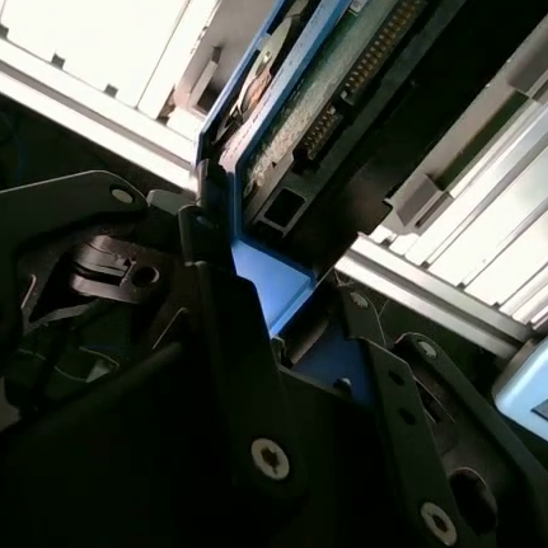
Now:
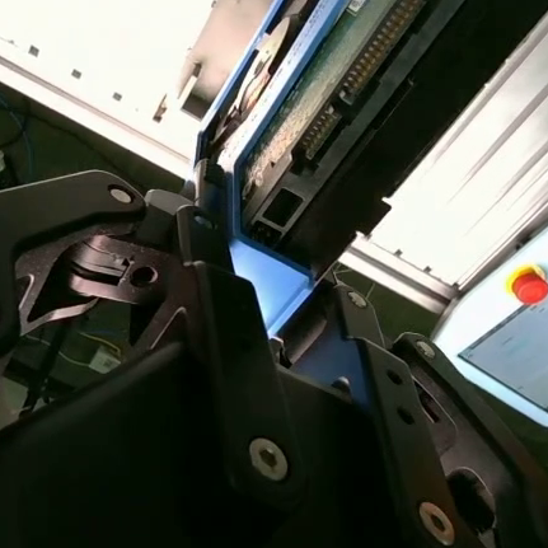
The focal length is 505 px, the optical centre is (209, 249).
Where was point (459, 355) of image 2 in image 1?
[533, 409]
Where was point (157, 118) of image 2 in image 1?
[161, 118]
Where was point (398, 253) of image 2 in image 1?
[461, 287]
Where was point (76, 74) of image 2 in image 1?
[57, 62]
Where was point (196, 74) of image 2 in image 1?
[214, 60]
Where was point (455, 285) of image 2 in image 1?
[529, 324]
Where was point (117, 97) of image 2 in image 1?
[111, 91]
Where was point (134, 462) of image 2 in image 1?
on the gripper
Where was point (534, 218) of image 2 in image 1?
out of view
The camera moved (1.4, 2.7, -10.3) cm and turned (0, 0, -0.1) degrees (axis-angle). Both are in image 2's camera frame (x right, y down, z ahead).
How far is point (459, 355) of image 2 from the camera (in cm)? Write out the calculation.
In image 1: (533, 409)
Lens distortion: small
With the camera's turn undone = (533, 409) rotated by (0, 0, 0.1) degrees = (533, 410)
Disparity in x = 533 - 459 = 74 px
Pixels from centre = 533 - 209 = 324 px
Depth = (focal length * move right - pixels from centre * move ahead) / disparity = (505 * 1.4 - 324 * (-10.3)) / 74 = (707 - (-3337.2)) / 74 = 4044.2 / 74 = 54.7 cm
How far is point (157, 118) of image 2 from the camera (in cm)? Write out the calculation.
In image 1: (161, 118)
Lens distortion: small
With the camera's turn undone = (161, 118) rotated by (0, 0, 0.1) degrees = (161, 118)
Disparity in x = 161 - 157 = 4 px, too small to triangulate
Depth: about 46.1 cm
